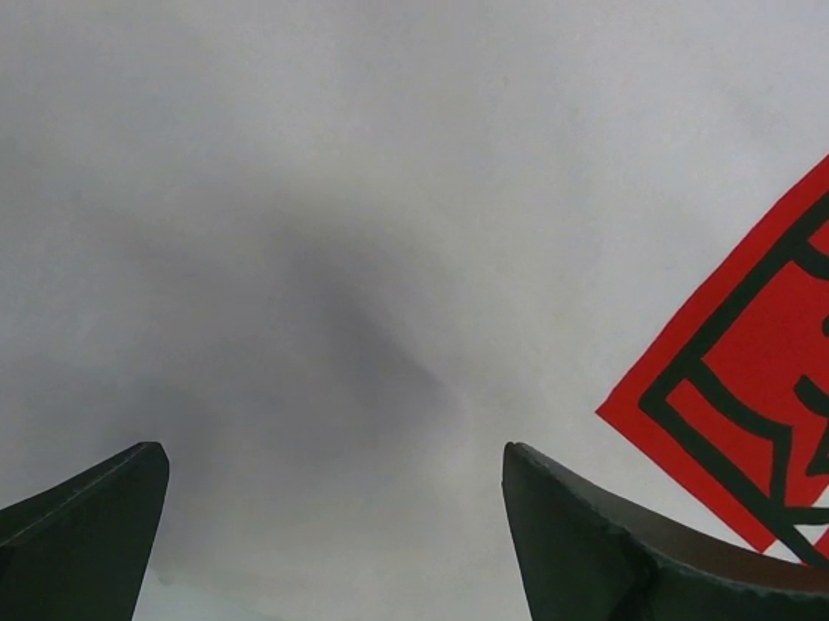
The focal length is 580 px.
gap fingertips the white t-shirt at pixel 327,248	2 in
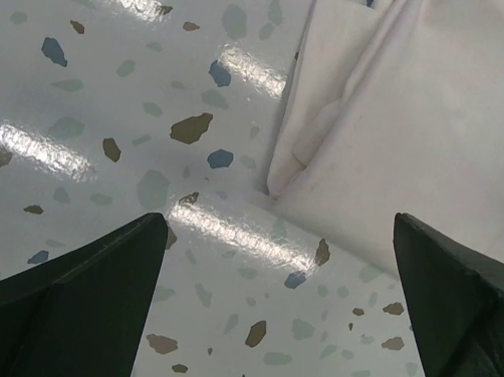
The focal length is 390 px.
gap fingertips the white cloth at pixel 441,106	7 in
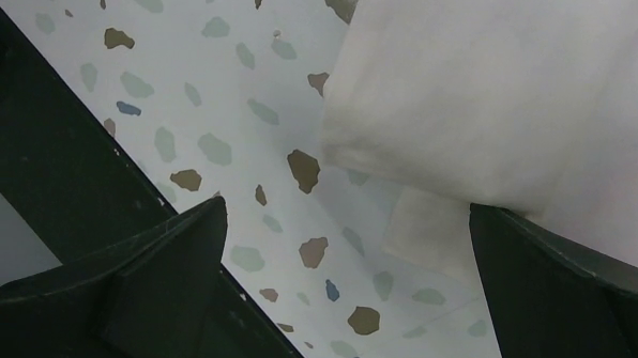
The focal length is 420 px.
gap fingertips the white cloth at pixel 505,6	3 in
